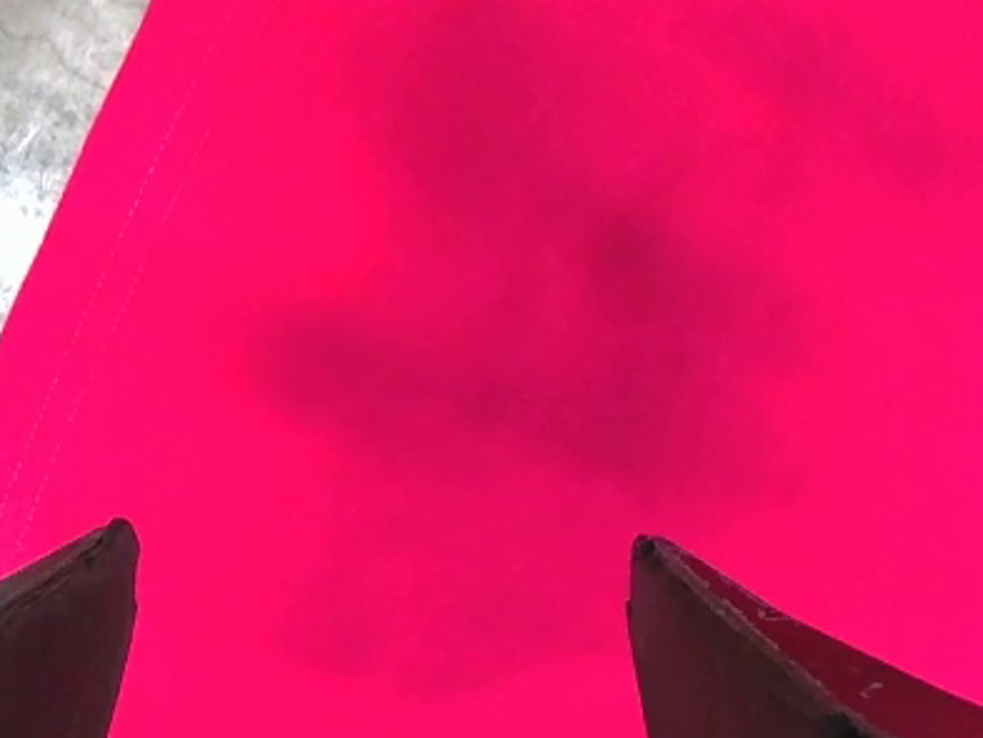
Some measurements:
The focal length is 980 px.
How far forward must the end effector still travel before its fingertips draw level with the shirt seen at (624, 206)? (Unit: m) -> About 0.087 m along the axis.
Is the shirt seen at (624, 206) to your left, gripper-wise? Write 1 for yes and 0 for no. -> 0
